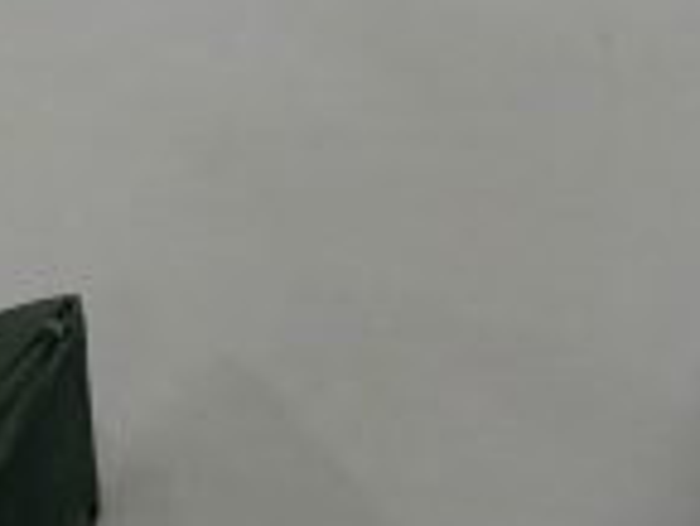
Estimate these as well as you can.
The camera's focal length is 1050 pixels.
[request] What is the depth value of the spot at pixel (7,306), in inches?
[reply] 4.7 inches
[request] How much distance lies between the spot at pixel (432,388) and the spot at pixel (161,79), point to point, in inches?
[reply] 2.2 inches
[request] I need to know which is nearer the camera, the spot at pixel (432,388) or the spot at pixel (161,79).
[reply] the spot at pixel (432,388)
[request] Checking: how far is the spot at pixel (55,152) from my camera right now, in inches?
[reply] 5.2 inches
[request] So how far away from us is the spot at pixel (625,316) in this picture, in inches?
[reply] 4.7 inches
[request] Looking at this photo, what's the depth of the spot at pixel (485,513), in inches?
[reply] 4.3 inches
